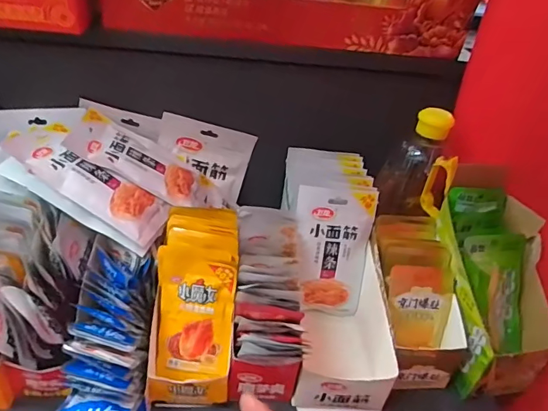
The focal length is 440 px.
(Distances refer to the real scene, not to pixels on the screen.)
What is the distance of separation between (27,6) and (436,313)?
22.87 inches

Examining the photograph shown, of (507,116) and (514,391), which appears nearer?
(514,391)

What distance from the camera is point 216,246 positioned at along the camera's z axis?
48.7 cm

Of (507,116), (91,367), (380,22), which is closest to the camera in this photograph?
(91,367)

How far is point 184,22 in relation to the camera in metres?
0.52

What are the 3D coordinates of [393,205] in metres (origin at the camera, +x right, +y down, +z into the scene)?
(0.161, 0.000, 0.599)

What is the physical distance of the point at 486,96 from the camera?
693 mm

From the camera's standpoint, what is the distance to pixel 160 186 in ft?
1.79

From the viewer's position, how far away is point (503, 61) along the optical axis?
670 mm

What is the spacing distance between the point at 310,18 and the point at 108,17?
0.784 ft

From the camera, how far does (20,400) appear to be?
46.2 cm

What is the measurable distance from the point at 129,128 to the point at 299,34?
25.4 cm

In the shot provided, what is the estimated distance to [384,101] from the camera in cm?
59.3

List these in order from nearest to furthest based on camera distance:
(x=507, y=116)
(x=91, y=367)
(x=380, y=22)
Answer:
(x=91, y=367) → (x=380, y=22) → (x=507, y=116)

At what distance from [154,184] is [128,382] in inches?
9.05

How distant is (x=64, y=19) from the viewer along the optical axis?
1.558ft

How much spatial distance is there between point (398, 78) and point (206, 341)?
40.9cm

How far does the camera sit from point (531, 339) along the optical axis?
55.2 centimetres

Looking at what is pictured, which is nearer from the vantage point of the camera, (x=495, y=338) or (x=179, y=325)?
(x=179, y=325)

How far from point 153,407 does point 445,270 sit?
37.5 centimetres

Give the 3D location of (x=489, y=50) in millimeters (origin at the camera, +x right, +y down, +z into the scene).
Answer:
(335, -242, 697)

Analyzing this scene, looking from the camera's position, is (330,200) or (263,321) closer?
(263,321)

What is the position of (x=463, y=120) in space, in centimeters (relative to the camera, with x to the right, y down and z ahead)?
(31.0, -13.9, 73.1)
